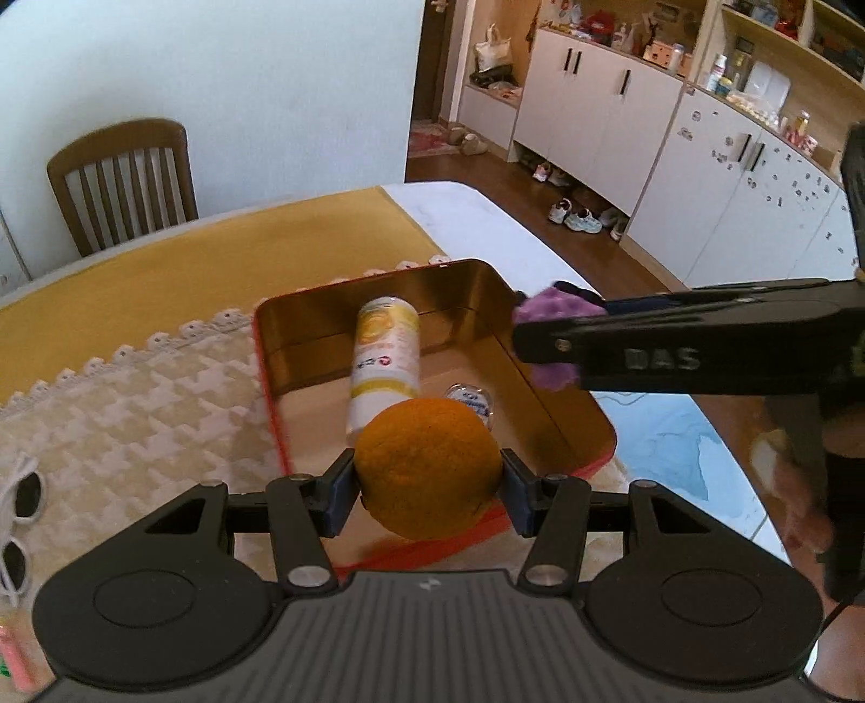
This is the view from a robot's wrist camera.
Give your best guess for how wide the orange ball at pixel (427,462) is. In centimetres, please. The real width of the orange ball at pixel (427,462) is roughly 4.6 cm.
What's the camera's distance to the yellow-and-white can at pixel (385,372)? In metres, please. Looking through the camera, the yellow-and-white can at pixel (385,372) is about 0.244 m away.
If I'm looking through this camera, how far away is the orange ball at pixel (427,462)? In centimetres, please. From the lens, the orange ball at pixel (427,462) is about 12.1 cm away.
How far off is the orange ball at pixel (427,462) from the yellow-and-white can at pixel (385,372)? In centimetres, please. Between the yellow-and-white can at pixel (385,372) and the orange ball at pixel (427,462), the distance is 12.8 cm.
